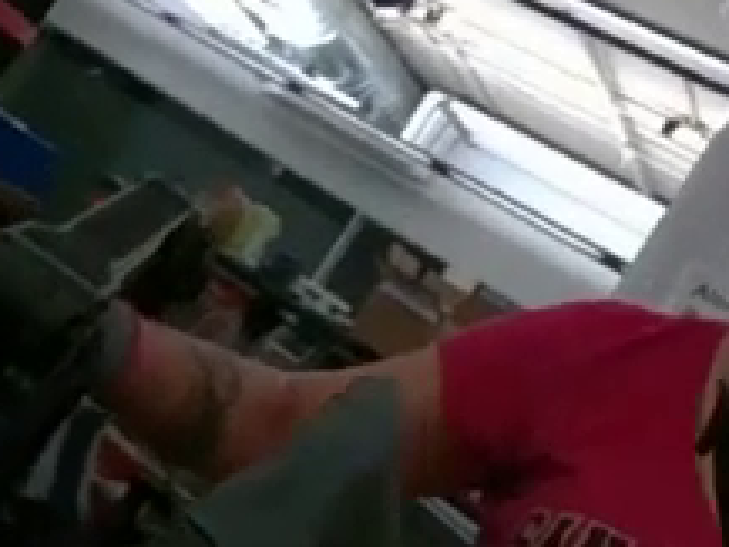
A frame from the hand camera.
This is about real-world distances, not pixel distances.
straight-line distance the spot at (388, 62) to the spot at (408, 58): 11 cm.
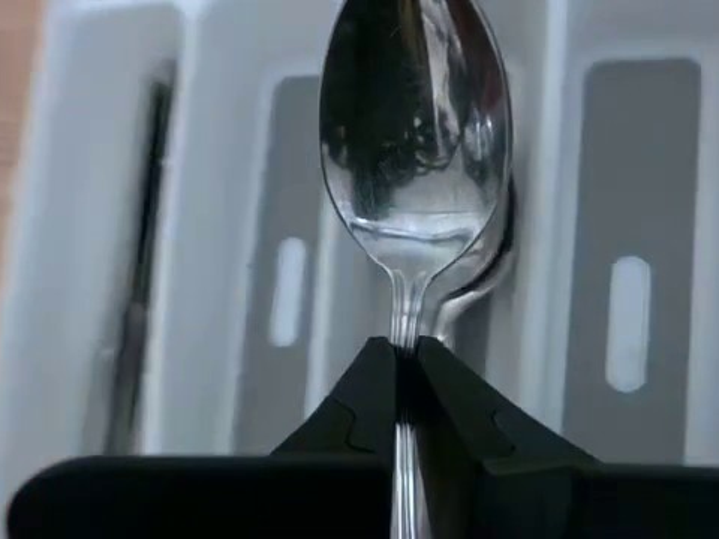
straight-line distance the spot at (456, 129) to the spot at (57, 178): 16 cm.
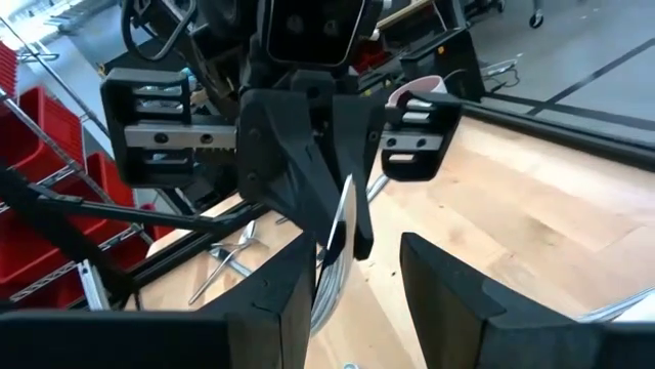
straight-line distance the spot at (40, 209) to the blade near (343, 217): 64 cm.
